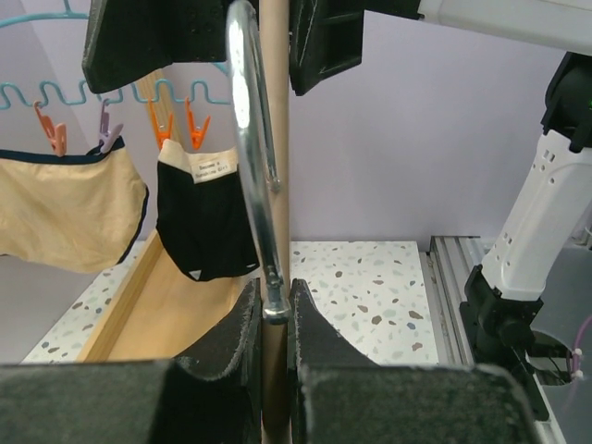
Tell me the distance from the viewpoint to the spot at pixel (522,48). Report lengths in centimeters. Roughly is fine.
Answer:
56 centimeters.
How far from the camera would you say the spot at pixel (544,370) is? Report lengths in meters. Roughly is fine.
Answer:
0.51 meters.
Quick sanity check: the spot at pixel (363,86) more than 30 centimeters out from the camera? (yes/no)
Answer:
Yes.
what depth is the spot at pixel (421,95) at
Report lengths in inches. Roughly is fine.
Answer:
25 inches.
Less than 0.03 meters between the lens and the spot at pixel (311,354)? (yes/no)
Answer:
No.
